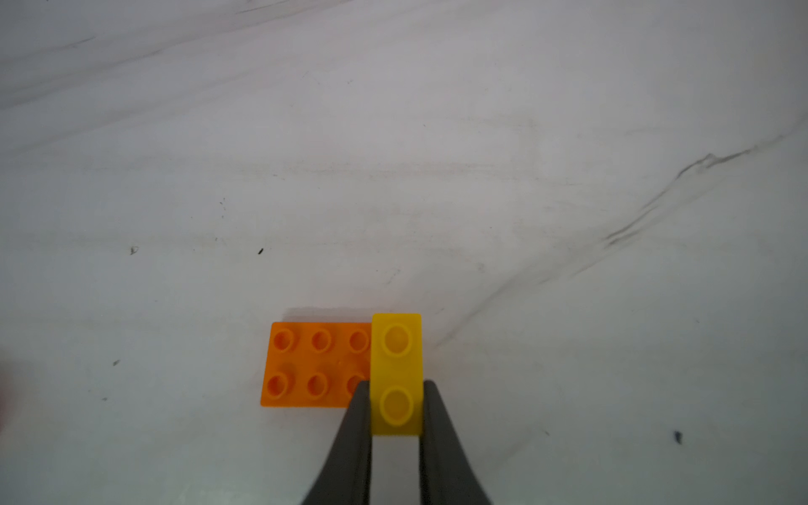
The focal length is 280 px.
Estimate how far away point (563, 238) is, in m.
0.15
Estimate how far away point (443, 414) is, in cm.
7.2
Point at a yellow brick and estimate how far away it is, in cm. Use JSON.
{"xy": [397, 358], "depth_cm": 8.3}
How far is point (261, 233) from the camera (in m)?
0.15
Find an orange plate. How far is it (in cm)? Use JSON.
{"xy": [318, 356], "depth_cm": 11.5}
